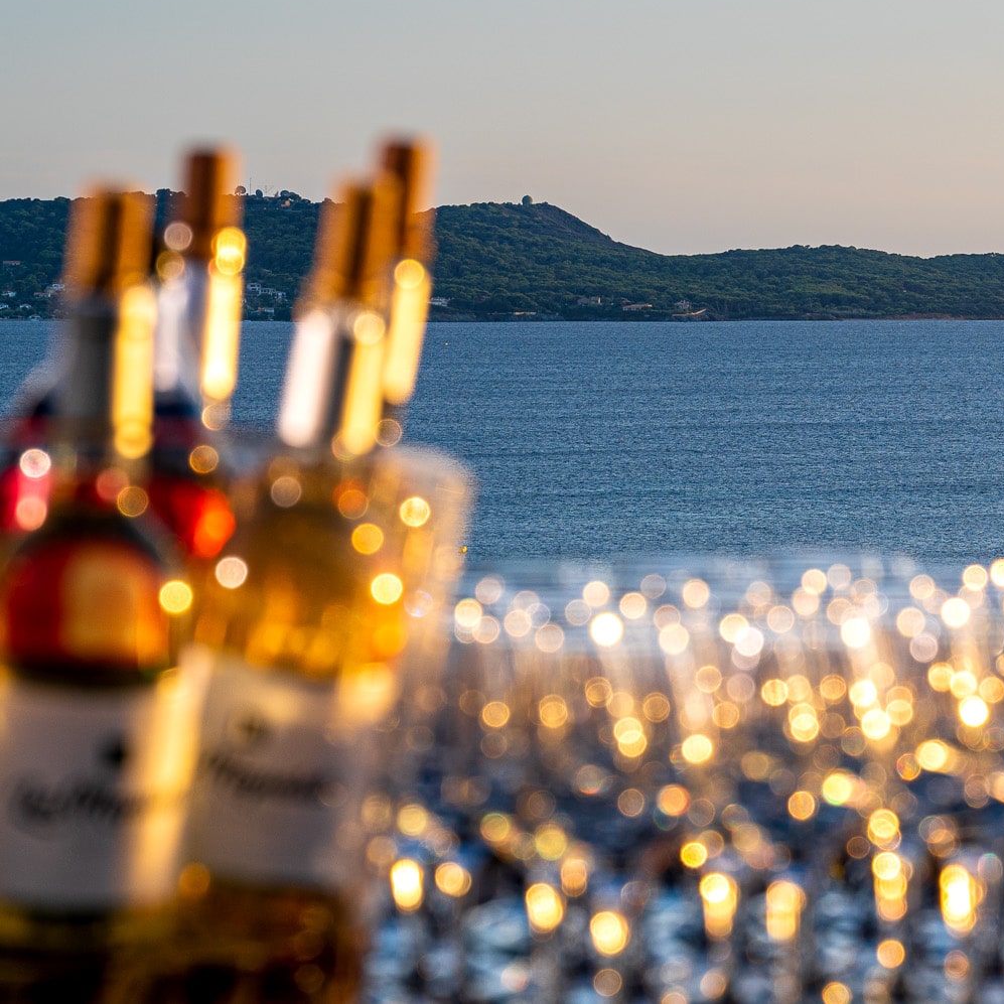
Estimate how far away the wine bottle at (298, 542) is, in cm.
266.5
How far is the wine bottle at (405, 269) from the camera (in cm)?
274.5
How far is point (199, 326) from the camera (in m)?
2.744
